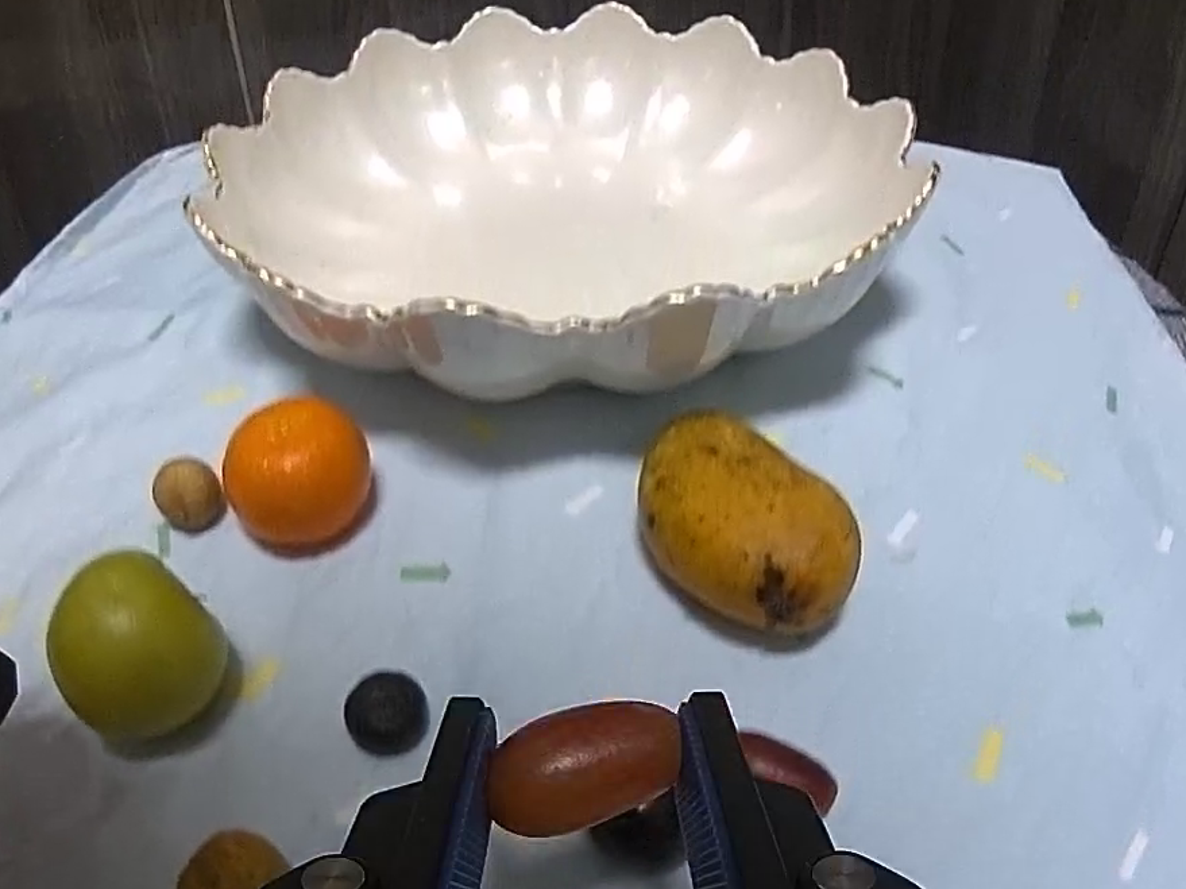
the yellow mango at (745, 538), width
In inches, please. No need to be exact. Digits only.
2
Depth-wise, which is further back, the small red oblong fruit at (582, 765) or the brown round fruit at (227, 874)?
brown round fruit
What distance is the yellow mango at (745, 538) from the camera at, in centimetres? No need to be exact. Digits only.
20
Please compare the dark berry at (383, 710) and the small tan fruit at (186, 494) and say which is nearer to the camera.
dark berry
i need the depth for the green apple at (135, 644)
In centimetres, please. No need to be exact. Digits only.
17
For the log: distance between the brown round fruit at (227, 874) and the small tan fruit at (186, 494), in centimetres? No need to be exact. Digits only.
12
